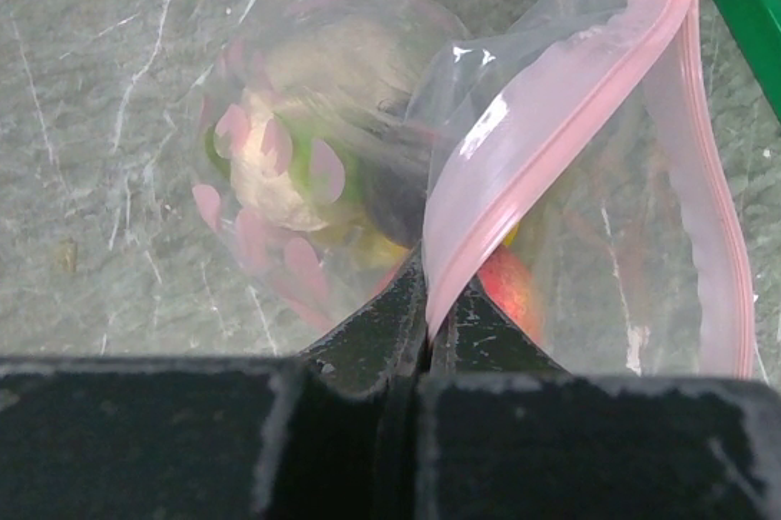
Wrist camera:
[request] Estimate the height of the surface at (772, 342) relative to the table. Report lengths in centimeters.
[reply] approximately 0.0 centimetres
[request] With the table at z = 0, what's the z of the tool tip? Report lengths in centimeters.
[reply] approximately 22.5 centimetres
